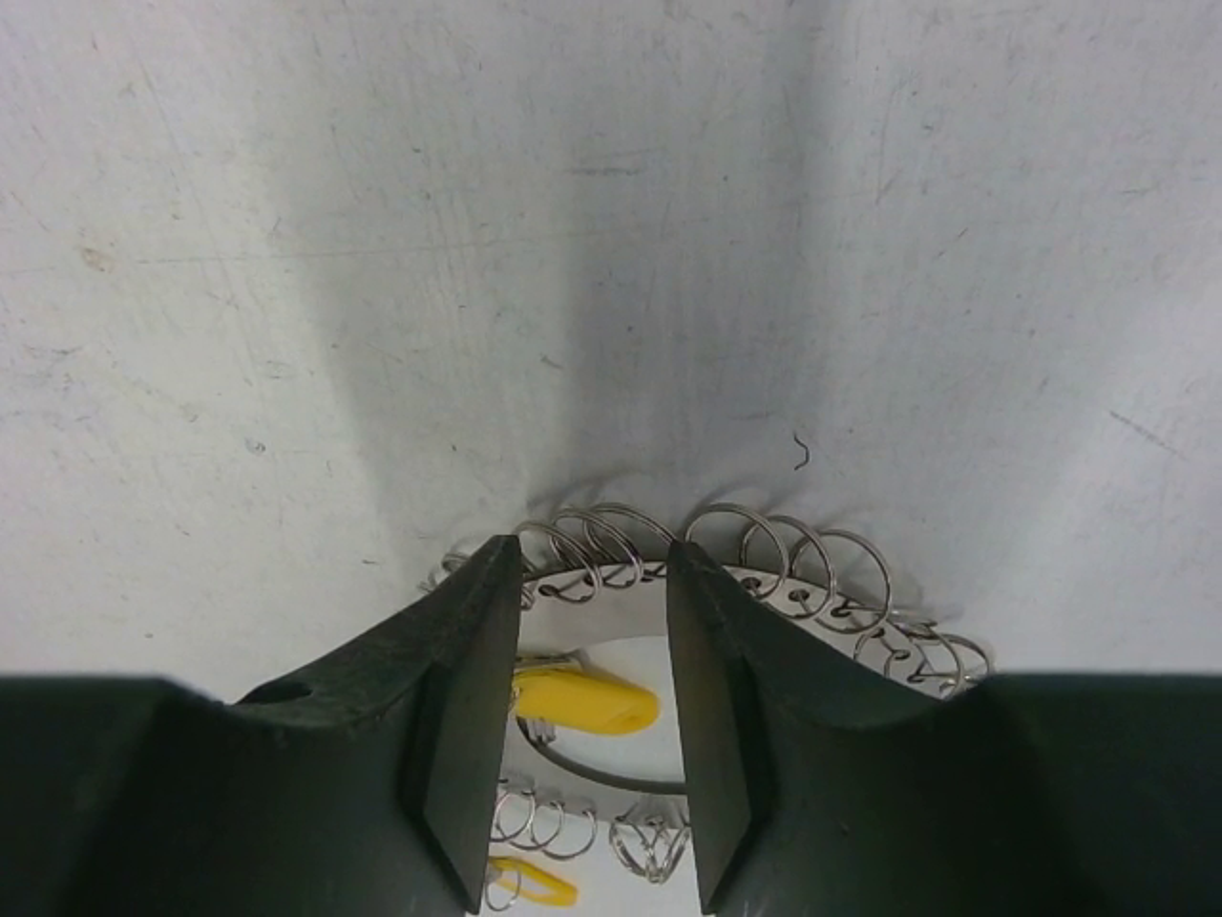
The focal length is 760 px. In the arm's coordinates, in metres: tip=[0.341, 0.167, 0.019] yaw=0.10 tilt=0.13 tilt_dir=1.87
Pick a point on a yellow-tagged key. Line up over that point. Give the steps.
Yellow-tagged key: at (569, 698)
Spot straight below the gripper: (593, 520)
Error right in the image ≈ -0.006 m
Error up in the image ≈ -0.060 m
Image right, in the arm's axes = (cos(yaw), sin(yaw)) = (cos(0.10), sin(0.10)) = (0.995, 0.100)
Image up, in the arm's axes = (-sin(yaw), cos(yaw)) = (-0.100, 0.995)
Move = error right × image right + error up × image up = -0.006 × (0.995, 0.100) + (-0.060) × (-0.100, 0.995) = (0.000, -0.060) m
Target = tip + move = (0.341, 0.167) + (0.000, -0.060) = (0.341, 0.107) m
Distance to move = √(0.000² + (-0.060)²) = 0.060 m
Already lined up (within 0.02 m)? 0.060 ≥ 0.02, so no
